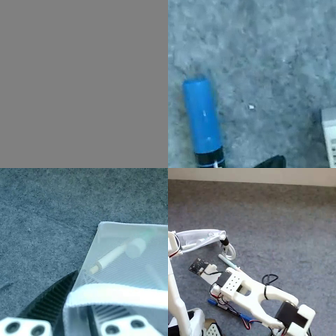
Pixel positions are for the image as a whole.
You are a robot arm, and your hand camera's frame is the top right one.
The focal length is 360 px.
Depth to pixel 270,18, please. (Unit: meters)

About 0.124 meters

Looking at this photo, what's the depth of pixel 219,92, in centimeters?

About 13.3 centimeters

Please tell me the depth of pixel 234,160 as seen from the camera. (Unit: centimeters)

About 13.9 centimeters

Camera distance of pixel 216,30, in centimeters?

About 12.8 centimeters

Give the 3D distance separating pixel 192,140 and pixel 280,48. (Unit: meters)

About 0.045 meters

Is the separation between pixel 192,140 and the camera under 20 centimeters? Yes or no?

Yes

